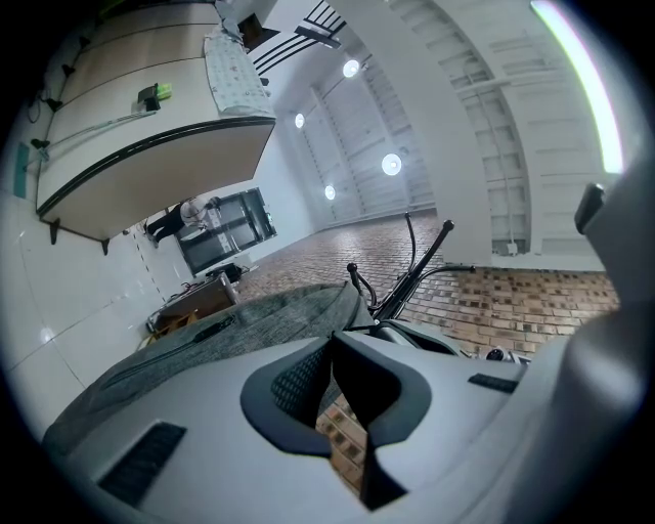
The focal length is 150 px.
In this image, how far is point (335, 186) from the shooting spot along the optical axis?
5.158m

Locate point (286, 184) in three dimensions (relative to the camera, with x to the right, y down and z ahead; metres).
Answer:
(-1.485, -2.595, 4.955)

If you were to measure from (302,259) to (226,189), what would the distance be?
3.483 metres

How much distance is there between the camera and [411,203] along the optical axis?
3733 millimetres

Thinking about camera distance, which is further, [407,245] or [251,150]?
[407,245]

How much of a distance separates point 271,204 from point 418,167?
14.550 feet

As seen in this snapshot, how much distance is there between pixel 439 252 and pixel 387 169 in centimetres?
293.3

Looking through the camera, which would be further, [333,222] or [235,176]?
[333,222]

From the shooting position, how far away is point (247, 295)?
6.896ft

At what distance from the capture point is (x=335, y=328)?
0.125m

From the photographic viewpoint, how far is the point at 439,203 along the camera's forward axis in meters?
0.988

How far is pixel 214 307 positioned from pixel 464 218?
91.10 inches

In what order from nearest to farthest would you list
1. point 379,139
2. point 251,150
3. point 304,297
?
1. point 304,297
2. point 251,150
3. point 379,139

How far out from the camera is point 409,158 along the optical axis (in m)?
3.226

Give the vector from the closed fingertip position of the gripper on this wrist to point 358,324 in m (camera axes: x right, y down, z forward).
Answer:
(0.024, 0.018, 0.047)

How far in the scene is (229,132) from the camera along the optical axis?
74.8cm

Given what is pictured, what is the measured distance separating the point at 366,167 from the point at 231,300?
4705mm

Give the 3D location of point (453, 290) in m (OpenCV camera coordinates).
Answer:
(0.817, 0.202, 0.840)

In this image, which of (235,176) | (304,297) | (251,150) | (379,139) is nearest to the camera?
(304,297)

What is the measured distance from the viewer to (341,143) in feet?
14.020

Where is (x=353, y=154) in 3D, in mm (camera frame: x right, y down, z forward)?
(762, -3256, 4199)

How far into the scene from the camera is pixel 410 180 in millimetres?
3483

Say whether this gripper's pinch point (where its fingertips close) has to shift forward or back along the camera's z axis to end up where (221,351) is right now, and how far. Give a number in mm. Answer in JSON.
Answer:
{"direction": "back", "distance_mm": 20}

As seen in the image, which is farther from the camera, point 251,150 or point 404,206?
point 404,206

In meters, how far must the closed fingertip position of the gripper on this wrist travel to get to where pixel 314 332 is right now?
0.020

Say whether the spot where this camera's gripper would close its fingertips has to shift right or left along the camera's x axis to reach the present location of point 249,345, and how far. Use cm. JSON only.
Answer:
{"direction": "left", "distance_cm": 6.5}

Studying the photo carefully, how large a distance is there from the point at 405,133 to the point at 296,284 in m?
4.301
